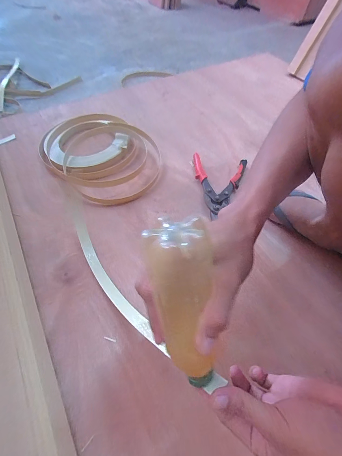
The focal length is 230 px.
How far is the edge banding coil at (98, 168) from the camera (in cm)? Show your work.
Opposite edges: (39, 155), (160, 155)
True size ~ 31.6 cm
Size in the image = 160 - 39 = 121 px
Distance from the camera = focal length * true size / size in the image = 230 * 31.6 / 121 = 60.1 cm
